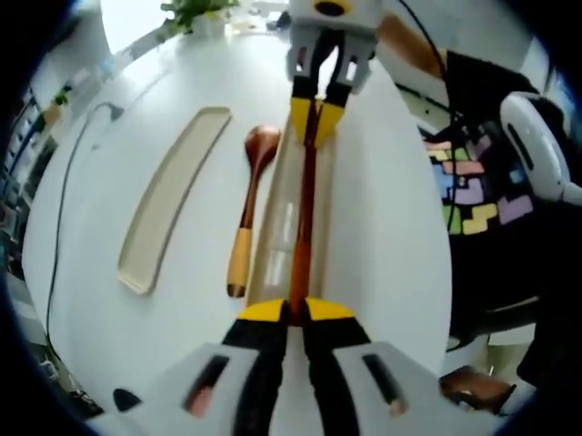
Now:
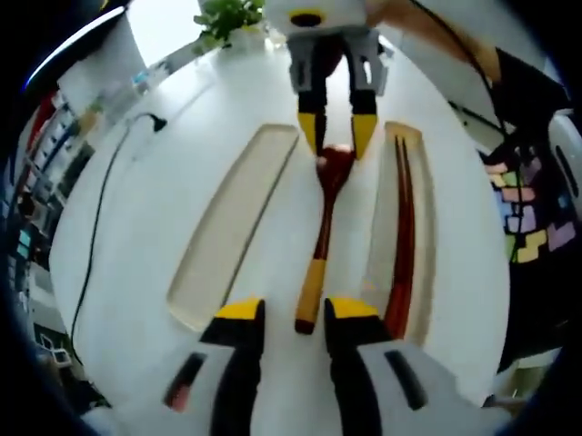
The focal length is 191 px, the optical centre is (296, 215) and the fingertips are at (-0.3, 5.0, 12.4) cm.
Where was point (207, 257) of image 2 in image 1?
[147, 227]
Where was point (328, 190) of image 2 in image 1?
[254, 164]
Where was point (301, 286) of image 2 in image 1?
[230, 253]
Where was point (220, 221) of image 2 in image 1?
[158, 196]
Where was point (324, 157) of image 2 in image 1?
[252, 135]
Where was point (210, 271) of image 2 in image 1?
[149, 238]
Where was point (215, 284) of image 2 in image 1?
[153, 250]
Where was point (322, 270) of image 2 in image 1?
[248, 238]
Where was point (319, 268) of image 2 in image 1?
[246, 237]
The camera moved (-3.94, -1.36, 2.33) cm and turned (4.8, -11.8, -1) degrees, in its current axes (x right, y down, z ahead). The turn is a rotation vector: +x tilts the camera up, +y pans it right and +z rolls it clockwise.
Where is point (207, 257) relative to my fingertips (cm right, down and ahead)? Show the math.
Same point in image 1: (147, 227)
Lens distortion: too large to triangulate
Estimated depth ≈ 15.4 cm
Right of the camera ≈ -7.9 cm
Down from the camera ≈ 3.7 cm
From the fingertips = (right, down, depth) - fingertips = (-7.9, 3.7, 15.4) - (-0.3, 5.0, 12.4) = (-7.6, -1.3, 3.0) cm
Would closing now pinch that exact spot? no
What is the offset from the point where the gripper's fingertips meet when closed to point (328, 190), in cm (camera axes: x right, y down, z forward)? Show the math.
Same point in image 1: (254, 164)
Lens distortion: too large to triangulate
Estimated depth ≈ 16.5 cm
Right of the camera = (x - centre x) · depth / focal length = (328 - 296) · 16.5 / 191 = 2.8 cm
Down from the camera = (y - centre y) · depth / focal length = (190 - 215) · 16.5 / 191 = -2.2 cm
From the fingertips = (right, down, depth) - fingertips = (2.8, -2.2, 16.5) - (-0.3, 5.0, 12.4) = (3.1, -7.2, 4.1) cm
Would closing now pinch that exact spot? no
